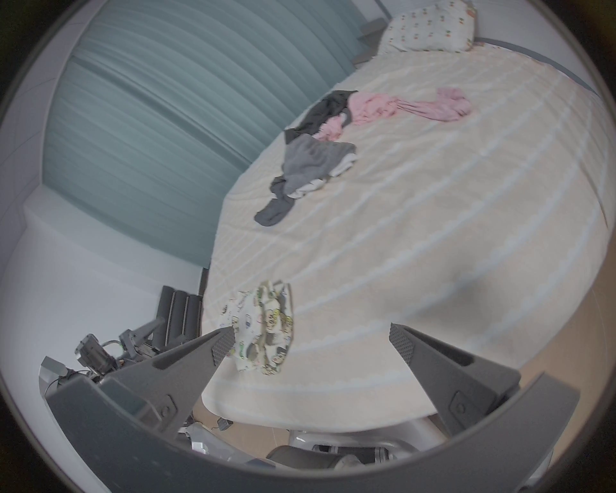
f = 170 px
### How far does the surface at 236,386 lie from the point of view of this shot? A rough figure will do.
roughly 35cm

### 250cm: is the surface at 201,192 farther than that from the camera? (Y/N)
N

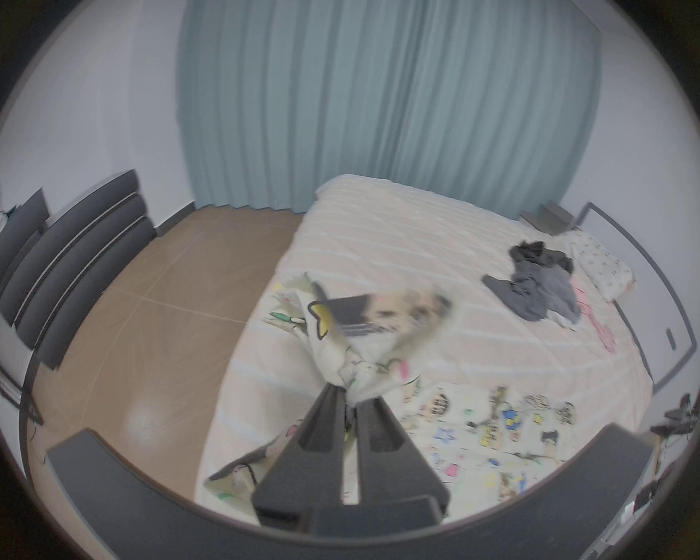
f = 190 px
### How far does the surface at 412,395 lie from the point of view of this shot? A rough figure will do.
roughly 24cm

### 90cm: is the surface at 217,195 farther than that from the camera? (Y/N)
Y

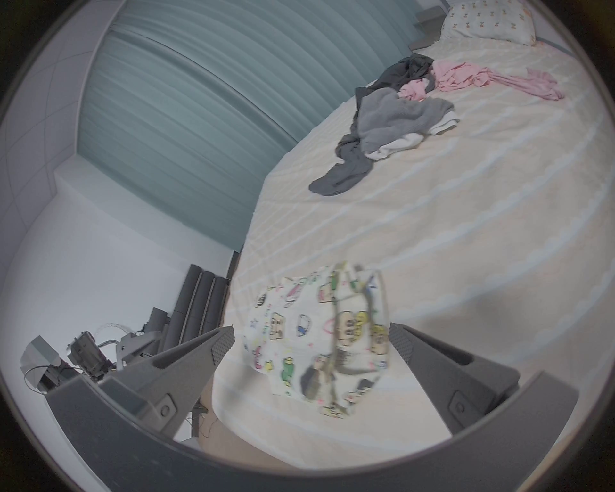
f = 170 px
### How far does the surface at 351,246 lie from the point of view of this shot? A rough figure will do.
roughly 29cm

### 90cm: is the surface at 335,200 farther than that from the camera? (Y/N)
N

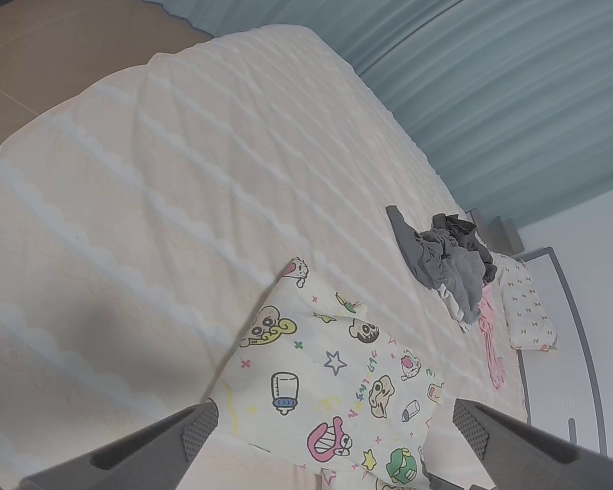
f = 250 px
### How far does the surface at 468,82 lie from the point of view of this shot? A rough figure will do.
roughly 106cm

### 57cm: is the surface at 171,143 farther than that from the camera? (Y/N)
N

